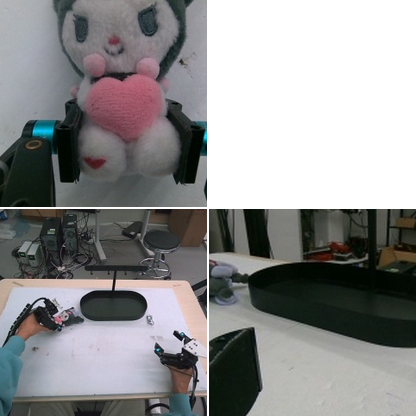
The spot at (343, 232) sits 326 cm from the camera.
The spot at (337, 362) appears at a camera distance of 24 cm.
The straight-line distance between the spot at (337, 362) and the spot at (346, 406) is 6 cm.
The z-distance from the camera to the spot at (337, 410) is 18 cm.
Depth-wise, the spot at (337, 221) exceeds the spot at (288, 221) by 69 cm.
From where the picture was taken, the spot at (346, 406) is about 19 cm away.
Measured point to point, the spot at (343, 232) and the spot at (288, 221) are 98 cm apart.
The spot at (395, 246) sits 266 cm from the camera.
